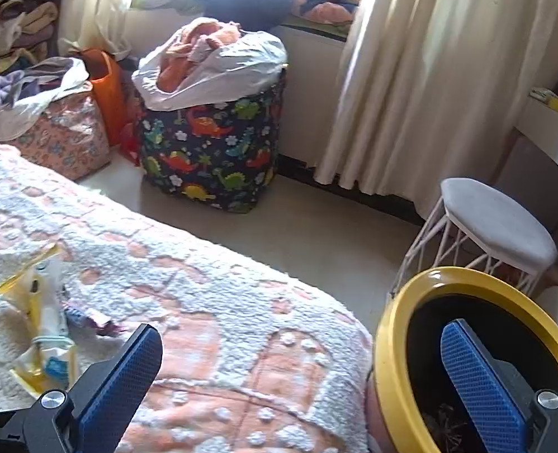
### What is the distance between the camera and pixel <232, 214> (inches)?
48.1 in.

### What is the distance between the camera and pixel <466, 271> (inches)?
12.5 in.

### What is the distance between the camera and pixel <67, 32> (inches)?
47.3 in.

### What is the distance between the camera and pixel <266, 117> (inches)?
42.4 in.

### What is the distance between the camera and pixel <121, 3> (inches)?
47.0 in.

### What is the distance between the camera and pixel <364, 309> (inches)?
39.2 in.

